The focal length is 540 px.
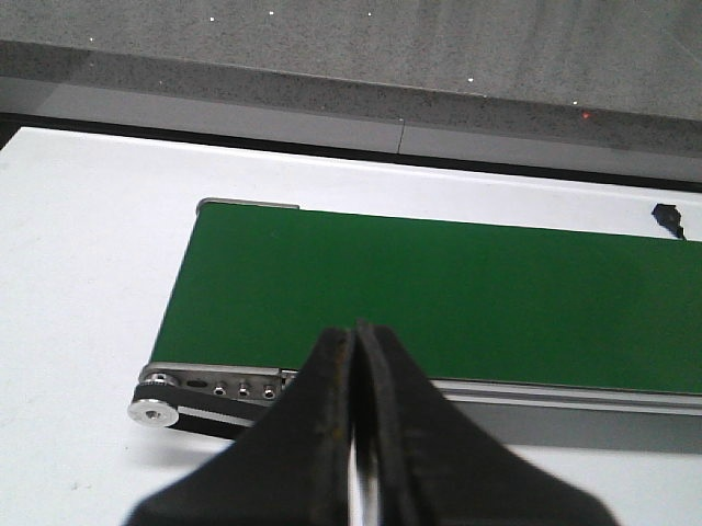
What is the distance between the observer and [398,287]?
381 millimetres

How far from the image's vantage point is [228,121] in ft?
1.933

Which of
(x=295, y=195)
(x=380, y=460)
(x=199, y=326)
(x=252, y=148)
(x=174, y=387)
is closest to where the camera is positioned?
(x=380, y=460)

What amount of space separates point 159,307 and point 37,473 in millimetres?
140

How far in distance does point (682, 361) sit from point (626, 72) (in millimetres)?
407

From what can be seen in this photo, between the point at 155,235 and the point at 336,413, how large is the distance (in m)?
0.443

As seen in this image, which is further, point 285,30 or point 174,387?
point 285,30

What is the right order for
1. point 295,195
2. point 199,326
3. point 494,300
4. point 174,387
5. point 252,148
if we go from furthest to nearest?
point 252,148 → point 295,195 → point 494,300 → point 199,326 → point 174,387

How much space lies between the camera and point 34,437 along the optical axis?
0.343 m

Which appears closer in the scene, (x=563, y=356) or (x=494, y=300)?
(x=563, y=356)

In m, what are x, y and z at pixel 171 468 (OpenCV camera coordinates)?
(-0.113, 0.144, 0.339)

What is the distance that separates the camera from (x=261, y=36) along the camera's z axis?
600mm

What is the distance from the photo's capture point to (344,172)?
1.952ft

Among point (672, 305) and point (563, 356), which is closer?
point (563, 356)

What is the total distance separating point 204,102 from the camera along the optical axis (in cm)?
57.3

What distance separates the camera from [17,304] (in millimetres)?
416

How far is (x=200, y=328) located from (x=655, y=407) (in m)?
0.288

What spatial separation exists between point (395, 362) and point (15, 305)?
0.414 meters

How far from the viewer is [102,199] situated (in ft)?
1.689

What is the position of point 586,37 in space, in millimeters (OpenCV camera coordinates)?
(308, -264, 713)

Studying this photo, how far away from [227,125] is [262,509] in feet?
1.882

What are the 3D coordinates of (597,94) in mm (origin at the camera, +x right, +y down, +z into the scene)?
(263, -155, 582)

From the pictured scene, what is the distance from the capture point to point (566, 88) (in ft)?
1.927
